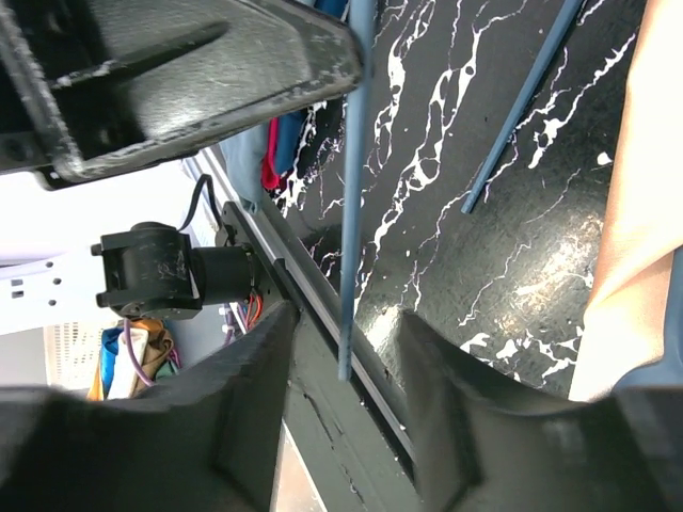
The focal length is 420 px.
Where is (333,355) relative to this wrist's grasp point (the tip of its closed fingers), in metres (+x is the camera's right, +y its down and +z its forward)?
(-0.009, 0.061, 0.203)

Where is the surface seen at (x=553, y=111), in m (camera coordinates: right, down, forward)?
(0.105, -0.076, 0.210)

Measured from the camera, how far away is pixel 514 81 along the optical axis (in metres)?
0.23

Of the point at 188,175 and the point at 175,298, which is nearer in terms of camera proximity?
the point at 175,298

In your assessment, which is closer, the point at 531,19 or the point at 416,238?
the point at 531,19

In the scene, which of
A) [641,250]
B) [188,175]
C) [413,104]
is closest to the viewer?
[641,250]

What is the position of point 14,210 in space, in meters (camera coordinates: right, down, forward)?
(-0.485, -0.073, 0.604)

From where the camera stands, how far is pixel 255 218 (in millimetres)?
477

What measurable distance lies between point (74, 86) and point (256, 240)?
0.36 metres

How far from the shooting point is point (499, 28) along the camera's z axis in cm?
23.1

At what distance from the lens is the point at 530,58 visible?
218mm

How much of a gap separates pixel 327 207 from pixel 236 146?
118mm

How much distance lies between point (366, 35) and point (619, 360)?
0.17 meters

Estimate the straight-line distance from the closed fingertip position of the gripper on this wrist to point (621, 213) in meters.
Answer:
0.12

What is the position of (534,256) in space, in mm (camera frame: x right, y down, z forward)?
(100, -2, 222)

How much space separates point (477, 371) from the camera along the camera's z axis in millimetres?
87

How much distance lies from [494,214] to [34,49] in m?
0.21

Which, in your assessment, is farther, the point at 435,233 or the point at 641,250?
the point at 435,233

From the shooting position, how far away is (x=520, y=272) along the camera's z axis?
0.748 ft

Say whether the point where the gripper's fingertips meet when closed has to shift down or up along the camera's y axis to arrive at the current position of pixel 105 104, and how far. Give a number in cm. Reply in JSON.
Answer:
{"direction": "up", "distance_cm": 6.3}

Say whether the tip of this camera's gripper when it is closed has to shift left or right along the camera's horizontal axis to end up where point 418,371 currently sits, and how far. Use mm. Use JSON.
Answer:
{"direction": "right", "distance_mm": 18}

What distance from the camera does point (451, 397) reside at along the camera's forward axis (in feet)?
0.23

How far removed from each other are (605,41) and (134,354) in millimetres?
702

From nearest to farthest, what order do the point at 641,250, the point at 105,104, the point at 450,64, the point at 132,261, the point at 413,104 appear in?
1. the point at 105,104
2. the point at 641,250
3. the point at 450,64
4. the point at 413,104
5. the point at 132,261

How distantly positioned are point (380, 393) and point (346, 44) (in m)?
0.28

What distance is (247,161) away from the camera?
397 mm

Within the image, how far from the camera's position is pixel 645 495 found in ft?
0.10
